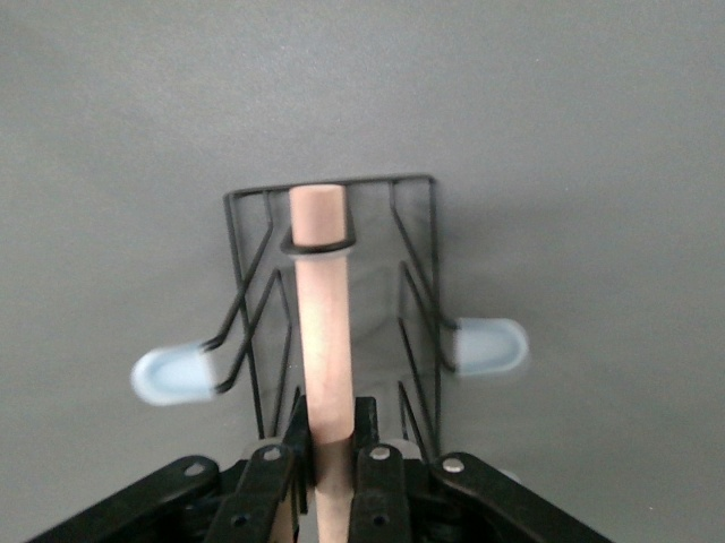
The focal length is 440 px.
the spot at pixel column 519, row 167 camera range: 27.9 cm.
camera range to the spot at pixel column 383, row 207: 28.4 cm.
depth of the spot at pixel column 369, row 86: 26.4 cm.
